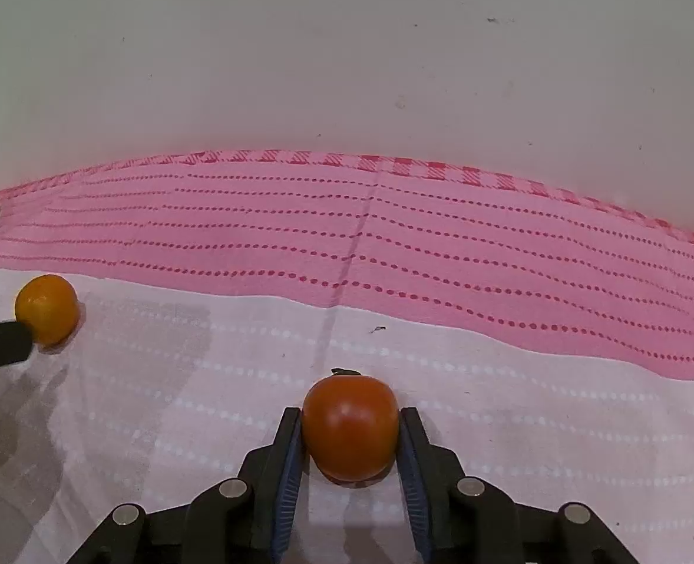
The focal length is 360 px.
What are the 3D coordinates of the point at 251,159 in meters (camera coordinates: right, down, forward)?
(-0.075, -0.099, 0.271)

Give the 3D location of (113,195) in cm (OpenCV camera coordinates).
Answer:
(-19.9, -8.0, 26.0)

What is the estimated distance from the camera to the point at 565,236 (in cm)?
19.9

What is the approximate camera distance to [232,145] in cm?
28.5

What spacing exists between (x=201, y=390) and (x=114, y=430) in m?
0.043

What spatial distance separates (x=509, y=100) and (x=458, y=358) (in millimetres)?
192

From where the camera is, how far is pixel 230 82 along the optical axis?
247mm

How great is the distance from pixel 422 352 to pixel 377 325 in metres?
0.023

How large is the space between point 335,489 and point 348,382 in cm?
3.6

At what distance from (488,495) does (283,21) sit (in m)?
0.287

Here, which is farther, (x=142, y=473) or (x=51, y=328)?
(x=51, y=328)

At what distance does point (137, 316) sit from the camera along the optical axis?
0.162 meters

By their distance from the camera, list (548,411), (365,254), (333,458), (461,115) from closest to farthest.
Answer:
(333,458) → (548,411) → (365,254) → (461,115)

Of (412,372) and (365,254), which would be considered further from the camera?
(365,254)

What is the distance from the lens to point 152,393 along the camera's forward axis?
0.427 ft

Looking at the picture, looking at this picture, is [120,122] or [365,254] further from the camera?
[120,122]

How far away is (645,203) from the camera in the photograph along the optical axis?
228 mm

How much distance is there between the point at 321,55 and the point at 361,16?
0.042m

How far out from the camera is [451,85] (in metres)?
0.221

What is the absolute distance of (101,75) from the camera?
24.4 cm

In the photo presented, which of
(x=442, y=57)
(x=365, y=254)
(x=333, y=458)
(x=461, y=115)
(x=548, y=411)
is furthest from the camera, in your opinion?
(x=461, y=115)

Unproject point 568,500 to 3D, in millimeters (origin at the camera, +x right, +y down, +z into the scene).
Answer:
(79, 74, 93)

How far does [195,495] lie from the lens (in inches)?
3.96
